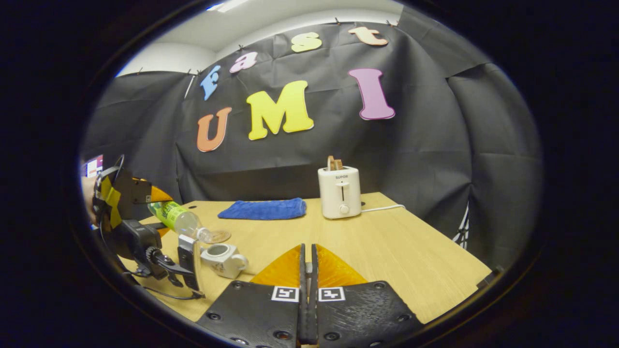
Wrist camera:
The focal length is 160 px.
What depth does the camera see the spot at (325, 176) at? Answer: Around 45.1 centimeters.
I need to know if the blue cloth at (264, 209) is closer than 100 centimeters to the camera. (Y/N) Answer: Y
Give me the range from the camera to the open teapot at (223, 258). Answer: Estimated at 18.2 centimeters.
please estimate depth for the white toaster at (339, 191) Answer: Looks like 44.2 centimeters.
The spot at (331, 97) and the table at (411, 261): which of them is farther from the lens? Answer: That's the spot at (331, 97).
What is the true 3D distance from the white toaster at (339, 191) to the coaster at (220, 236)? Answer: Straight line: 38.3 centimeters.
